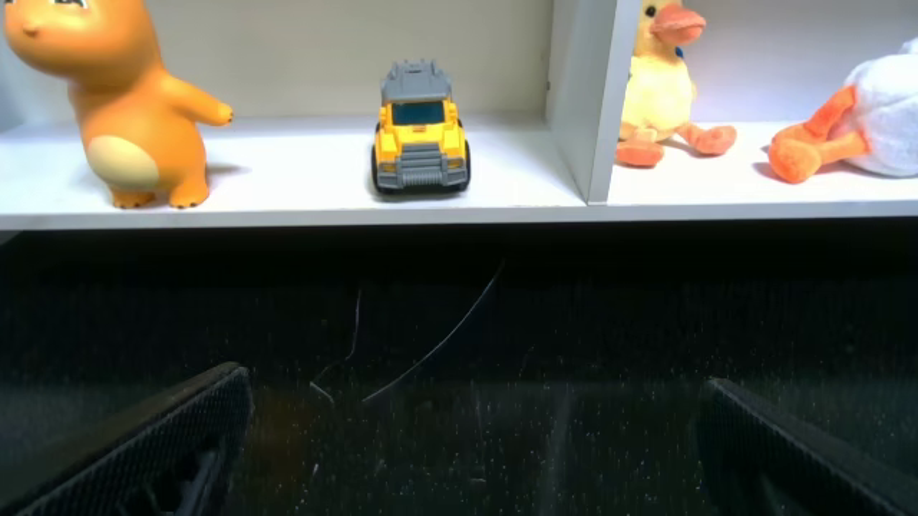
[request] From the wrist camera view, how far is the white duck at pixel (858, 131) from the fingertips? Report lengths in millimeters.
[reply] Approximately 356 millimeters
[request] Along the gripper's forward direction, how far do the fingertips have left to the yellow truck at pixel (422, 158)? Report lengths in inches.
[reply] Approximately 8.2 inches
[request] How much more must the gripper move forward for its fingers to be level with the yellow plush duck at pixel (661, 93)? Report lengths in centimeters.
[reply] Approximately 29.1 centimeters
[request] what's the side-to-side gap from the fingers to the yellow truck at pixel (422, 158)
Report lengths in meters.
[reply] 0.030 meters left
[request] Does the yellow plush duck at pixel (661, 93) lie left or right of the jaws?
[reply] Right
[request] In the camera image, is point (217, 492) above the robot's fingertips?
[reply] No
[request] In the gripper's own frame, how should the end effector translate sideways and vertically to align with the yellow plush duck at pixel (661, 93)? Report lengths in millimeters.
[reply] 135 millimeters right, then 32 millimeters up
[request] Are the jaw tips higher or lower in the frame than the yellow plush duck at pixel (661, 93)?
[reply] Lower
